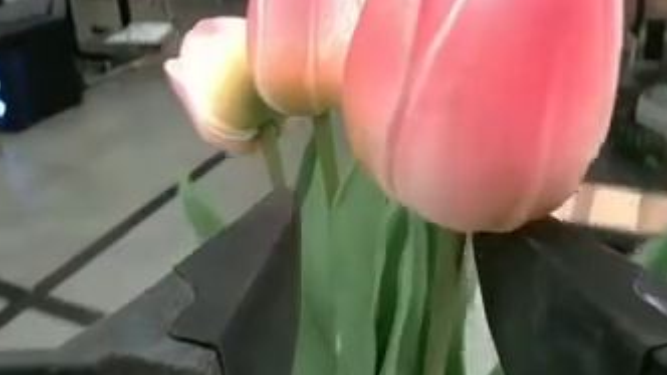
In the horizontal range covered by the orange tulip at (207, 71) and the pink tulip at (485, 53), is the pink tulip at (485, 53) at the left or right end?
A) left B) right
B)
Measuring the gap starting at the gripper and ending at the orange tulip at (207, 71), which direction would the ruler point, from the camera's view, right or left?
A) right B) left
B)
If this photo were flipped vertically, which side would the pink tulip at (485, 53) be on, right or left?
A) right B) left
A)
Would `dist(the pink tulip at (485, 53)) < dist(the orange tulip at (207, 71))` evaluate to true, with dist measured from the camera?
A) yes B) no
A)
